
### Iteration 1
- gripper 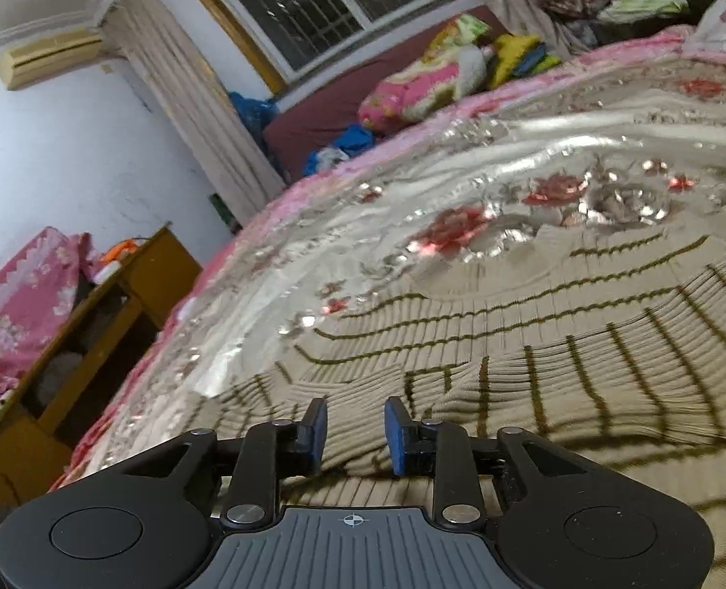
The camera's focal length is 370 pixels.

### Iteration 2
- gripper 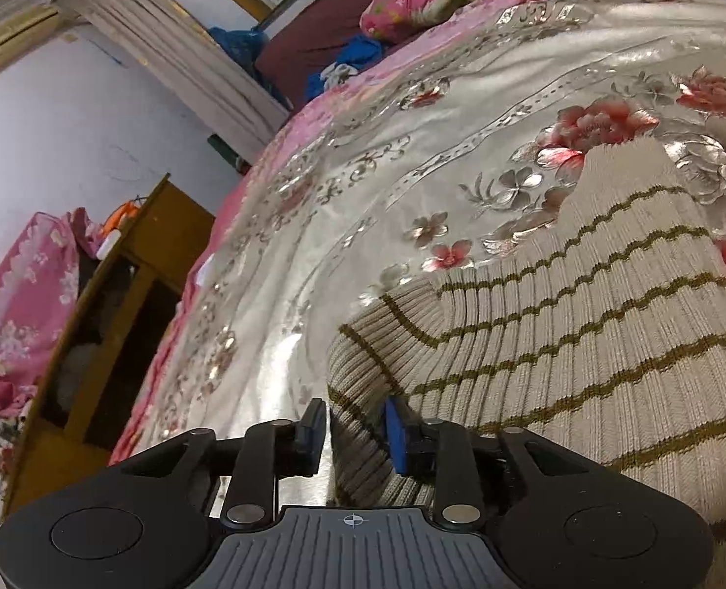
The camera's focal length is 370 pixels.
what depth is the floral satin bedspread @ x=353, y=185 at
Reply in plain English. Somewhere near 0.424 meters.
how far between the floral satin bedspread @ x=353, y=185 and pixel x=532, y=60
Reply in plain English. That's roughly 0.276 meters.
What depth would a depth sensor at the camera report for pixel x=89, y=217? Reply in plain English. That's 1.367 meters.
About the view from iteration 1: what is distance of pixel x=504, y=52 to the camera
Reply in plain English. Close to 1.311 meters.
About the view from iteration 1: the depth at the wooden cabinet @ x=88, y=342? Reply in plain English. It's 1.041 meters away.
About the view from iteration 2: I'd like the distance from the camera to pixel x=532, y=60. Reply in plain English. 0.341 meters from the camera.
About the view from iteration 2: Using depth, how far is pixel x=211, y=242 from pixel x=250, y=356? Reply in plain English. Estimated: 0.563 meters.
